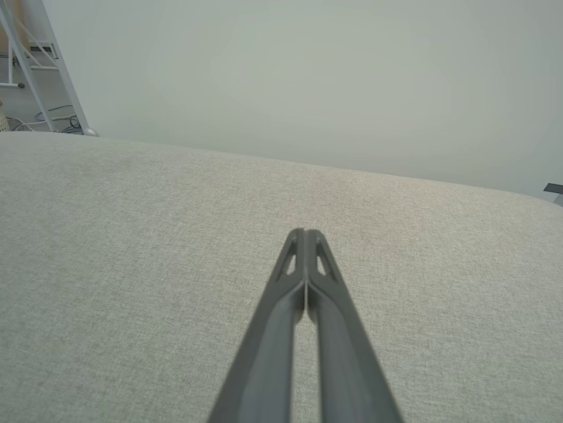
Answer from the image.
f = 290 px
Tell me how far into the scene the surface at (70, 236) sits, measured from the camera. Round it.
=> Roughly 30 cm.
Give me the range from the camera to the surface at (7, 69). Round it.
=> Roughly 217 cm.
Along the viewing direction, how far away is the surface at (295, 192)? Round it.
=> Roughly 38 cm.
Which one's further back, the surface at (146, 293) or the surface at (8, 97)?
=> The surface at (8, 97).
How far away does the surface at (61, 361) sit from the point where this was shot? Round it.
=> Roughly 21 cm.
